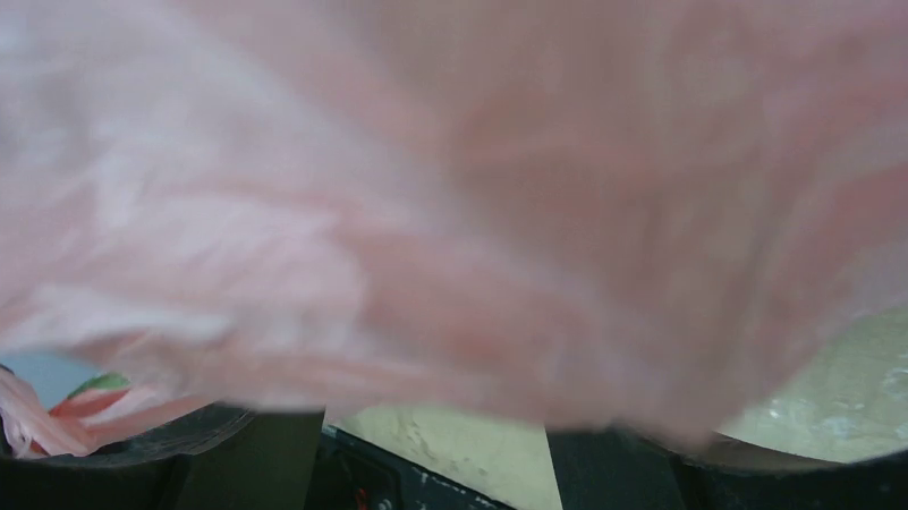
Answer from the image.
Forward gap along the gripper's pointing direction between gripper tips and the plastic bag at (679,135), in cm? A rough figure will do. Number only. 9
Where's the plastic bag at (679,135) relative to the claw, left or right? right
